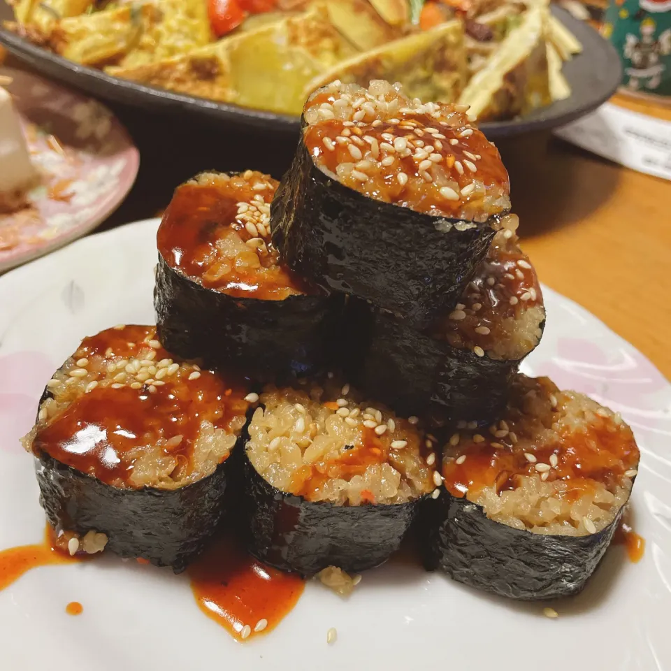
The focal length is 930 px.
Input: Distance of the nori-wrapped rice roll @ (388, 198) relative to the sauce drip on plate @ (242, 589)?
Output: Close to 8.5 cm.
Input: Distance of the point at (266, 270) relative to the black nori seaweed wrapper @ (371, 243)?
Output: Close to 2.6 cm.
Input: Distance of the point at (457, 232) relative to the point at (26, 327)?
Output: Close to 10.5 cm.
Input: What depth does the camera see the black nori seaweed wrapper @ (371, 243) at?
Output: It's roughly 17.2 cm from the lens.
